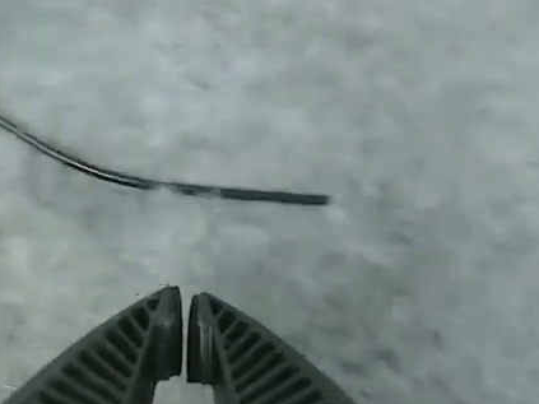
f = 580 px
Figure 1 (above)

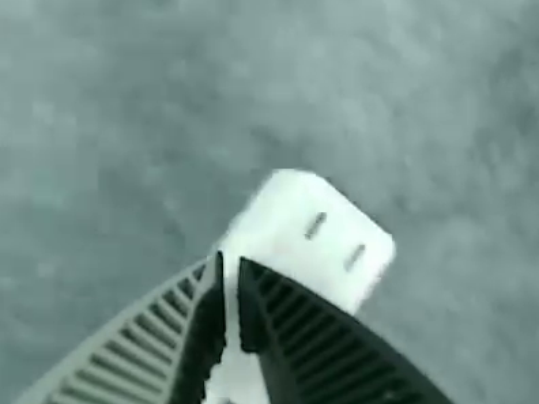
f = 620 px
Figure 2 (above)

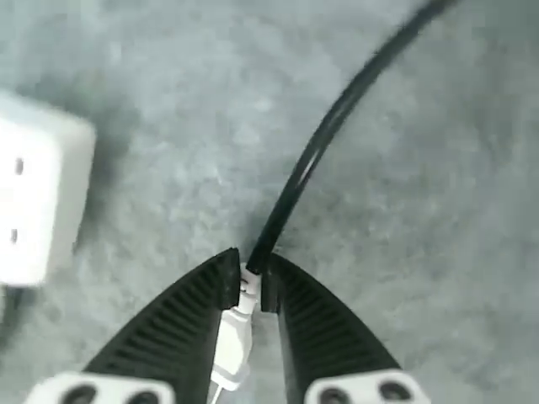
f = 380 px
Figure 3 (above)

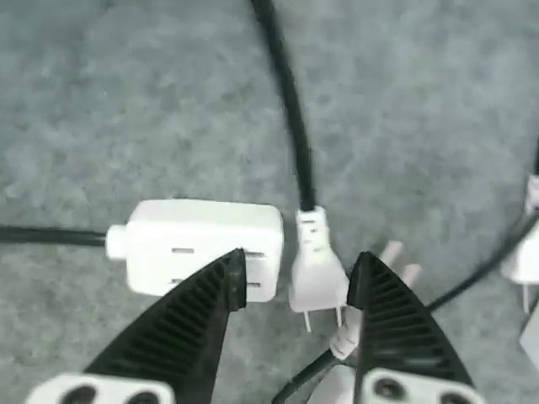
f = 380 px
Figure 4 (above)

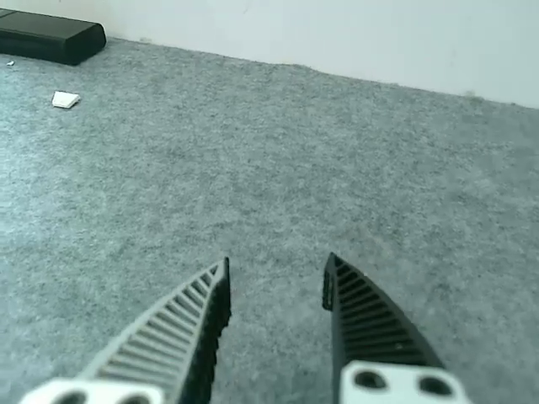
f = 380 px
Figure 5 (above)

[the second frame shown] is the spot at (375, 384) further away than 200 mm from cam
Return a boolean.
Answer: False
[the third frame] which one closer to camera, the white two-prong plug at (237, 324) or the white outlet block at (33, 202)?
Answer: The white outlet block
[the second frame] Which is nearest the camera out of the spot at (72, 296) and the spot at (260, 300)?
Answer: The spot at (260, 300)
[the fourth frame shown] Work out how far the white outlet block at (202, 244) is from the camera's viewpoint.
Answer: 133 mm
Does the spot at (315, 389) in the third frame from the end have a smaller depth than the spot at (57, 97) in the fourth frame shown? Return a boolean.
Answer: True
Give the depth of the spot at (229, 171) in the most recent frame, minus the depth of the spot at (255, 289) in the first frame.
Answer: 50 mm
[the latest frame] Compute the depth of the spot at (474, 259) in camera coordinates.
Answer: 225 mm
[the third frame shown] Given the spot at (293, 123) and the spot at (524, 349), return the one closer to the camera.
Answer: The spot at (293, 123)
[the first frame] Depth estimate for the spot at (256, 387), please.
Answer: 99 mm
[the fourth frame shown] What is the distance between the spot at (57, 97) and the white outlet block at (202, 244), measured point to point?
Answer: 65 mm
